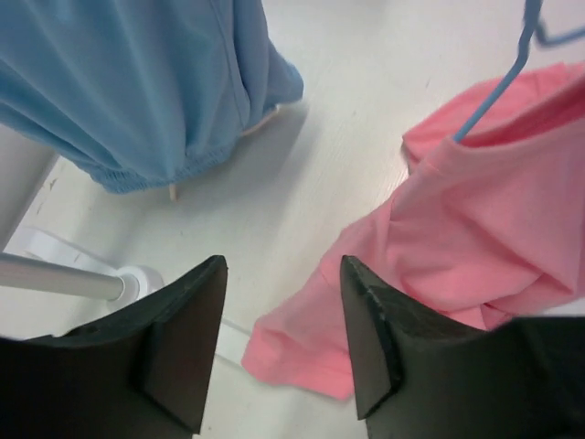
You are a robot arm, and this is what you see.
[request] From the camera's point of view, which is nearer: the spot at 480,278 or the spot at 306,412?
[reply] the spot at 480,278
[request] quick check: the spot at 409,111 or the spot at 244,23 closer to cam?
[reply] the spot at 244,23
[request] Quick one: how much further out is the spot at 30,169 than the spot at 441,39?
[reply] 0.128 m
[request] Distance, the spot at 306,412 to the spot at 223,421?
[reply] 0.083 m
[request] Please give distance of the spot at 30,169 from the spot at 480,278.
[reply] 0.588 m
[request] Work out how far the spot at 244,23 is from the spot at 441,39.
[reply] 0.253 m
